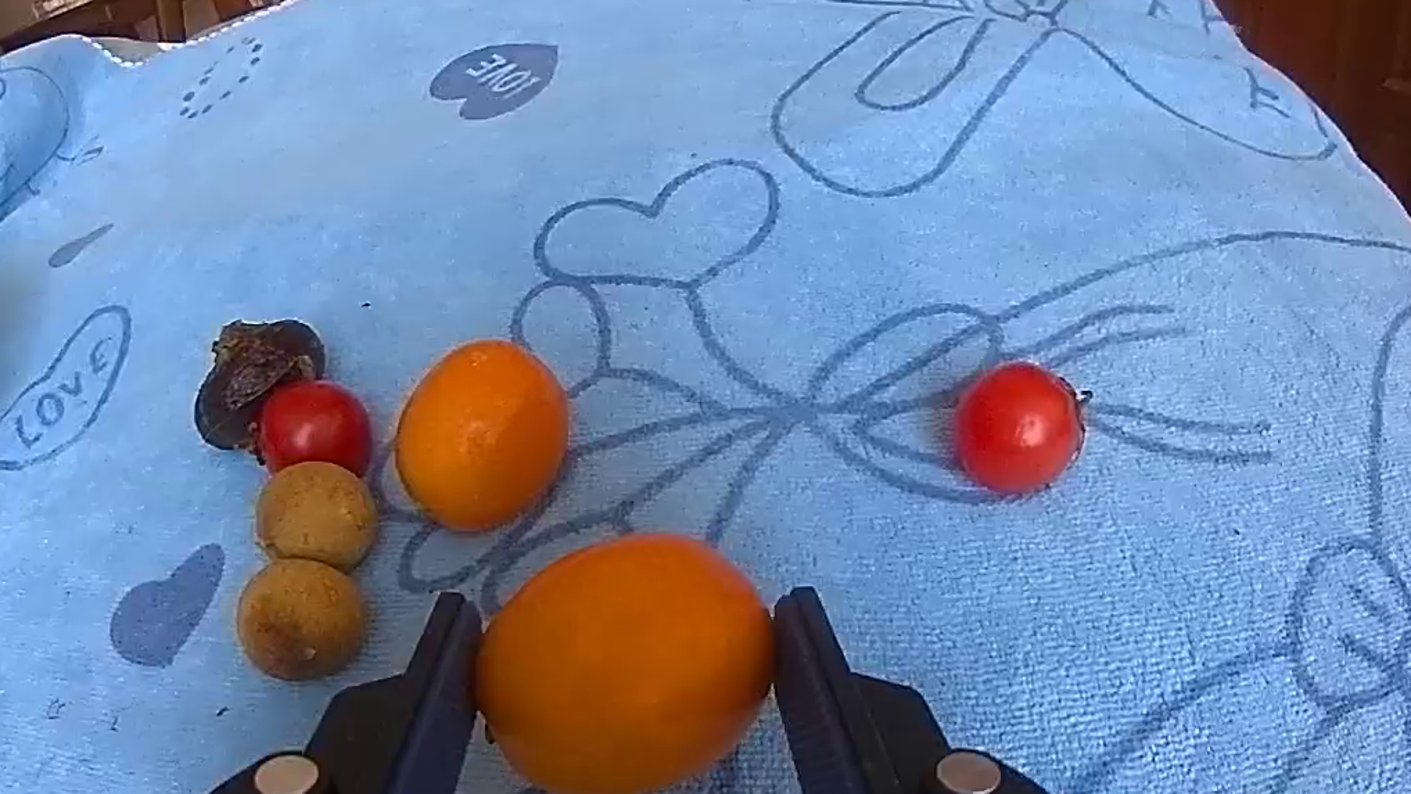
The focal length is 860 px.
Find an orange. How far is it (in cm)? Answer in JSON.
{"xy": [623, 671], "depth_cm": 10.5}
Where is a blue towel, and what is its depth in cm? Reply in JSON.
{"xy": [769, 183], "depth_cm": 26.4}
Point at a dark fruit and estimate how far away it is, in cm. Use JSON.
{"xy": [254, 359], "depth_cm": 20.8}
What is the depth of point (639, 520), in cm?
18.2
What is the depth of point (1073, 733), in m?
0.128
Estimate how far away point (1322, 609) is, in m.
0.128
